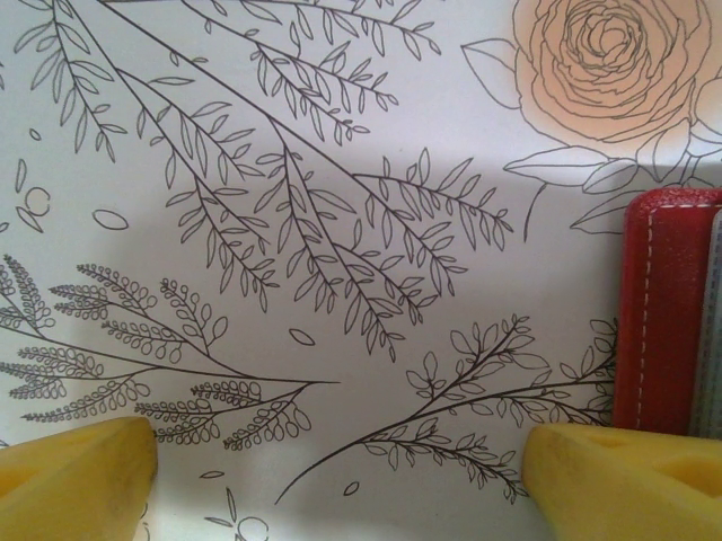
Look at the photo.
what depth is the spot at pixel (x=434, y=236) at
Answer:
Around 3.5 inches
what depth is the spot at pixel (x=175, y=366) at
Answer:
Around 3.7 inches
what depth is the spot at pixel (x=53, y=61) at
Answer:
Around 3.6 inches
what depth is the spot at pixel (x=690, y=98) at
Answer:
Around 3.3 inches
